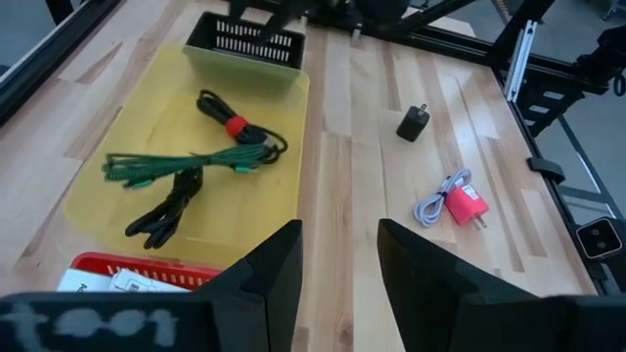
What's the camera's distance to the black basket seen at (245, 44)?
[A] 12.6 cm
[B] 31.5 cm
[C] 49.7 cm
[D] 19.9 cm
-> C
the cube seen at (413, 123) further than 30 cm from cam
[A] Yes
[B] No
-> A
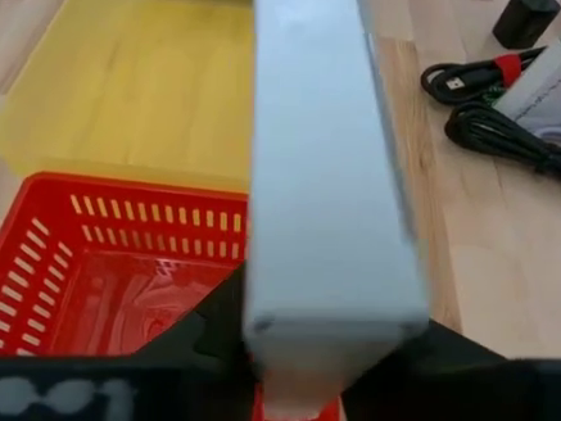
What's the camera's distance to point (131, 397)?
[A] 1.6 cm
[B] 0.8 cm
[C] 3.5 cm
[D] 0.4 cm
-> C
the red basket seen at (127, 280) further than 38 cm from cam
[A] No
[B] Yes
-> A
